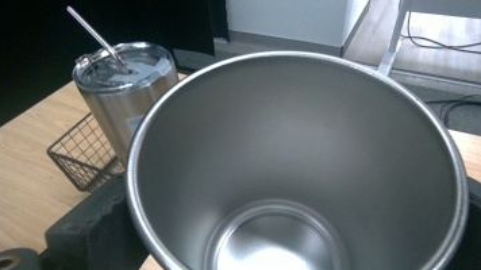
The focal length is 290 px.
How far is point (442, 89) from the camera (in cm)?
151.8
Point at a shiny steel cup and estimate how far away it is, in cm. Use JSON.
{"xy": [120, 95], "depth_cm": 24.2}
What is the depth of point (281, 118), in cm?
10.7
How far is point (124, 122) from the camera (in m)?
0.26
